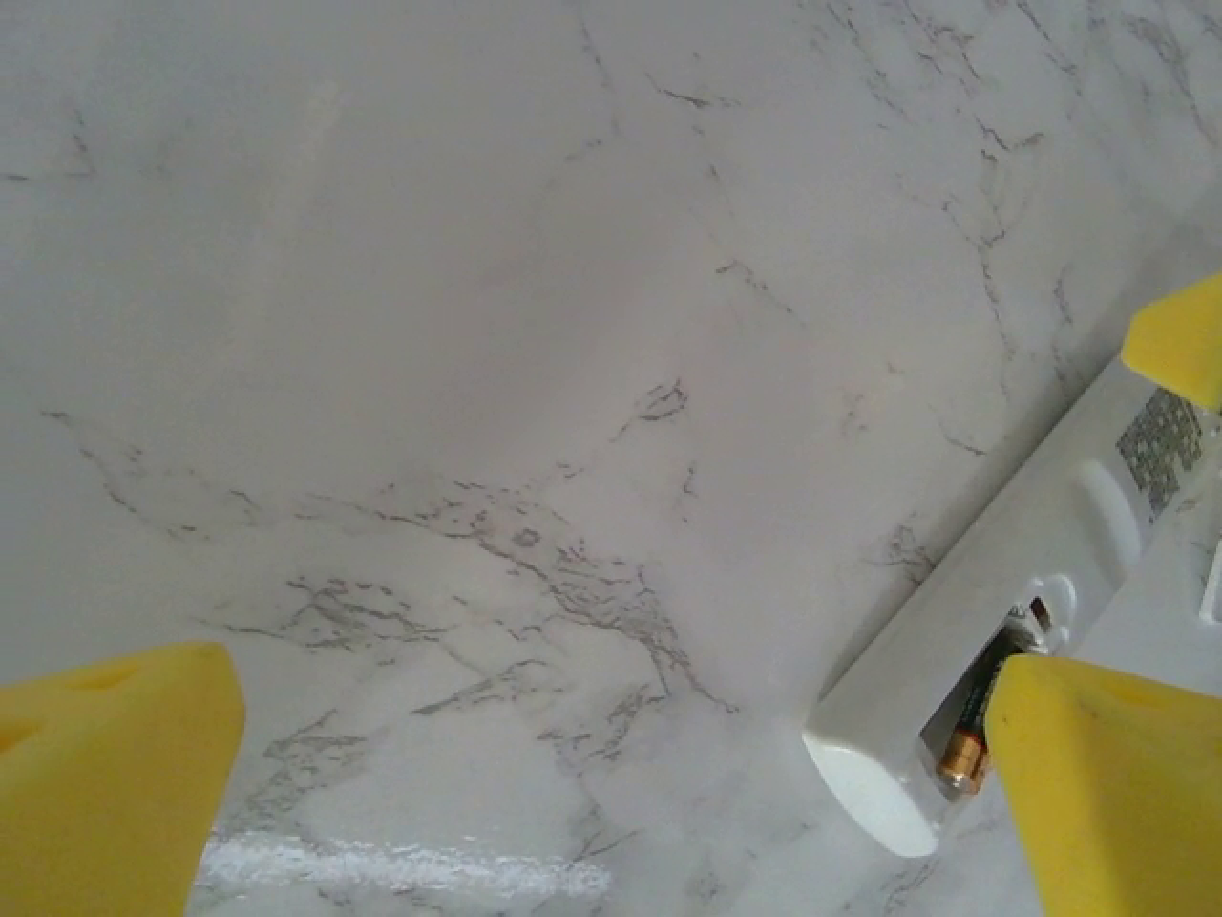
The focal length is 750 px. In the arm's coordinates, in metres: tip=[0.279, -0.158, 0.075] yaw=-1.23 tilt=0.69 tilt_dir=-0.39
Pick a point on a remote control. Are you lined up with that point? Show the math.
Remote control: at (993, 593)
Spot straight below the gripper: (463, 592)
Gap right in the picture ≈ 0.142 m
Gap up in the picture ≈ -0.010 m
Picture right, in the arm's axes = (cos(yaw), sin(yaw)) = (cos(-1.23), sin(-1.23)) = (0.334, -0.942)
Picture up, in the arm's axes = (-sin(yaw), cos(yaw)) = (0.942, 0.334)
Move = gap right · picture right + gap up · picture up = 0.142 · (0.334, -0.942) + (-0.010) · (0.942, 0.334) = (0.038, -0.137) m
Goal = tip + move = (0.279, -0.158) + (0.038, -0.137) = (0.317, -0.295) m
Length of the move = √(0.038² + (-0.137)²) = 0.142 m
Lined up (within 0.02 m)? 0.142 ≥ 0.02, so no
